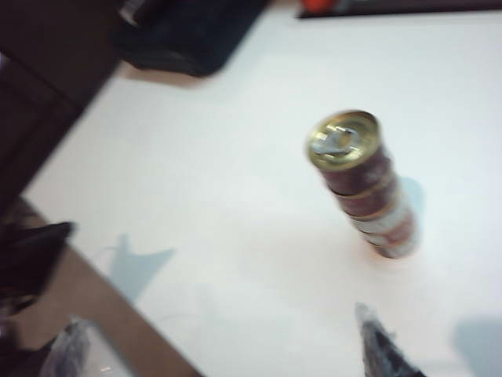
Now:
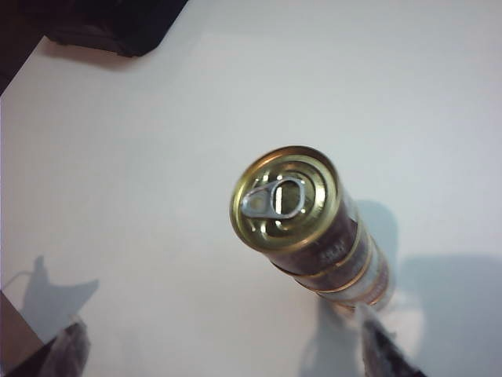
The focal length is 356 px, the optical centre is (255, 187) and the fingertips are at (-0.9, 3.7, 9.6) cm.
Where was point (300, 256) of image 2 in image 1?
[351, 175]
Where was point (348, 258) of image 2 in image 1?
[383, 184]
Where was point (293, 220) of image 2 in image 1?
[347, 154]
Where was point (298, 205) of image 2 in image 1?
[350, 142]
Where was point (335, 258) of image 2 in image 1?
[374, 178]
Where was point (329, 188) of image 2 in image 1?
[372, 134]
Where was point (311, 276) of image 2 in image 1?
[357, 197]
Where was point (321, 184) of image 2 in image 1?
[367, 132]
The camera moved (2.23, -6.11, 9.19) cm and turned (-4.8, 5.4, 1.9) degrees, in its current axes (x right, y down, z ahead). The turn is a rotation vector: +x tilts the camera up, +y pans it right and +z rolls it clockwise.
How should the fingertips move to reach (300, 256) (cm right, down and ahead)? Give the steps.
Match in image 1: (351, 175)
Lens distortion: small
Without the rotation = (351, 175) rotated by (4.8, -5.4, -1.9) degrees = (315, 143)
Parallax in y = 143 - 256 = -113 px
Pixels from centre = 143 - 187 = -44 px
Depth = (focal length * move down - pixels from centre * move ahead) / parallax = (356 * (-6.11) - (-44) * 9.19) / (-113) = (-2175.16 - (-404.36)) / (-113) = -1770.8 / (-113) = 15.7 cm
Right of the camera = (x - centre x) * depth / focal length = (300 - 255) * 15.7 / 356 = 2.0 cm
Down from the camera = (y - centre y) * depth / focal length = (256 - 187) * 15.7 / 356 = 3.0 cm
From the fingertips = (right, down, depth) - fingertips = (2.0, 3.0, 15.7) - (-0.9, 3.7, 9.6) = (2.9, -0.7, 6.1) cm
Between the fingers? no
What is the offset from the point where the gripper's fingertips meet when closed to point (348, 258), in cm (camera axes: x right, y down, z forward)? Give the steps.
Match in image 1: (383, 184)
Lens distortion: small
Without the rotation = (383, 184) rotated by (4.8, -5.4, -1.9) degrees = (346, 151)
Parallax in y = 151 - 258 = -107 px
Pixels from centre = 151 - 187 = -36 px
Depth = (focal length * move down - pixels from centre * move ahead) / parallax = (356 * (-6.11) - (-36) * 9.19) / (-107) = (-2175.16 - (-330.84)) / (-107) = -1844.32 / (-107) = 17.2 cm
Right of the camera = (x - centre x) * depth / focal length = (348 - 255) * 17.2 / 356 = 4.5 cm
Down from the camera = (y - centre y) * depth / focal length = (258 - 187) * 17.2 / 356 = 3.4 cm
From the fingertips = (right, down, depth) - fingertips = (4.5, 3.4, 17.2) - (-0.9, 3.7, 9.6) = (5.4, -0.3, 7.6) cm
Between the fingers? no
